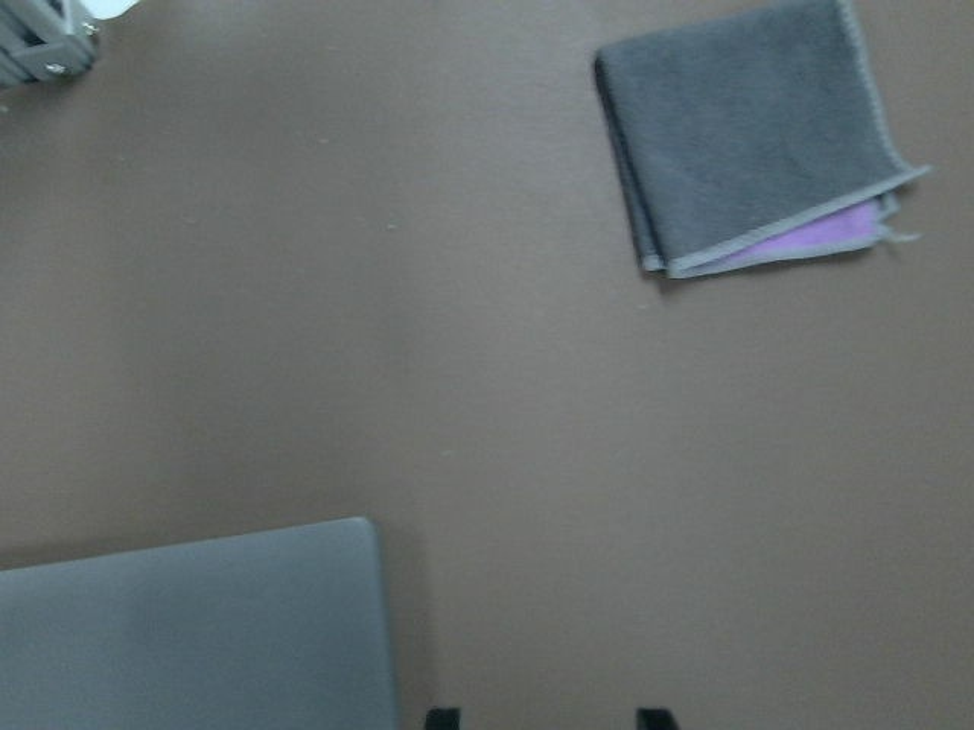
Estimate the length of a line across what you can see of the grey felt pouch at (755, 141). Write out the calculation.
Physical size ≈ 13.5 cm
Edge pixels: (618, 174), (883, 112)
Apparent size = √((883 - 618)² + (174 - 112)²) = 272 px
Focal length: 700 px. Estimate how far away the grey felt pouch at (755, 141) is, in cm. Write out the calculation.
Distance from the camera = focal length × physical size / apparent size = 700 × 13.5 / 272 = 34.7 cm
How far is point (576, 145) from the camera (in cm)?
35.3
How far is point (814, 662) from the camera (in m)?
0.31
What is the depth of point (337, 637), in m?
0.31
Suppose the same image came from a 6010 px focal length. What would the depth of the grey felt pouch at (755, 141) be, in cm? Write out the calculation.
Distance from the camera = focal length × physical size / apparent size = 6010 × 13.5 / 272 = 298.3 cm
